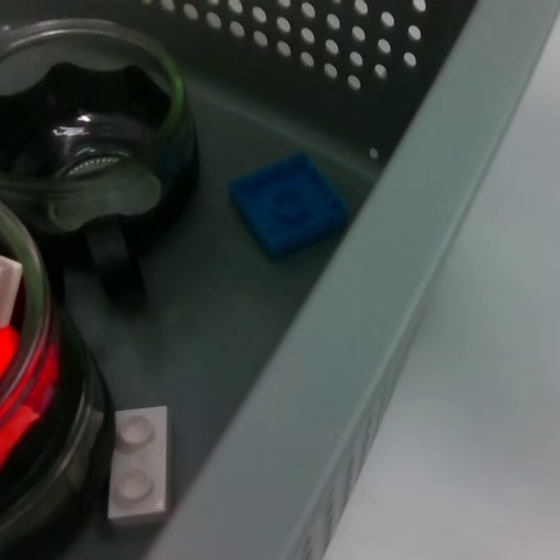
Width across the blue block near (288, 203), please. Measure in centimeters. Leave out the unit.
3.4
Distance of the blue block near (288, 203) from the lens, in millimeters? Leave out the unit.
258
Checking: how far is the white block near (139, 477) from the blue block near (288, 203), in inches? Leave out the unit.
4.2
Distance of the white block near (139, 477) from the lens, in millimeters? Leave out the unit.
202
